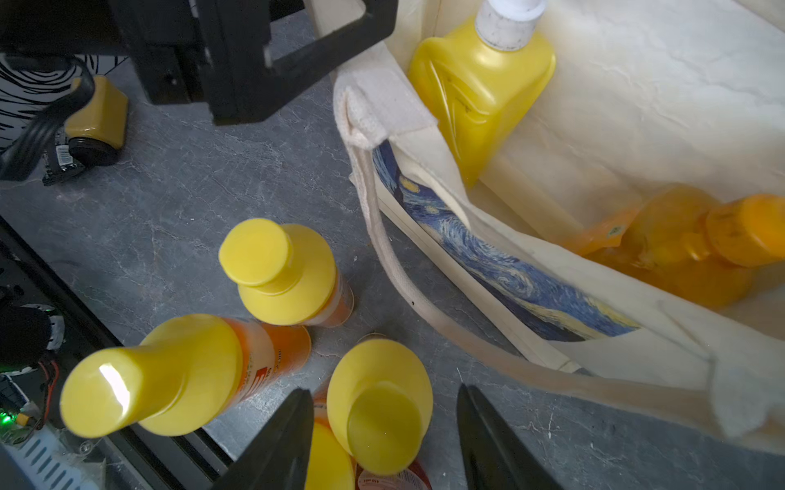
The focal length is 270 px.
A graduated filter darkens the photo progressively toward its top edge. Which of the small yellow bottle seen at (481, 72) or the orange bottle seen at (691, 243) gets darkened more? The small yellow bottle
In this photo, which way should my eyes move to go from the small yellow bottle seen at (481, 72) to the orange bottle seen at (691, 243), right or left? Right
Should someone push the small yellow bottle seen at (481, 72) rightward, as the camera sees it, to bring it within the gripper's reach? No
If the photo is cropped starting at the lower edge, would the orange bottle seen at (691, 243) be removed before the small yellow bottle seen at (481, 72)? Yes
To tow the orange bottle seen at (691, 243) toward the nearer side edge of the picture, do you pull it right? Yes
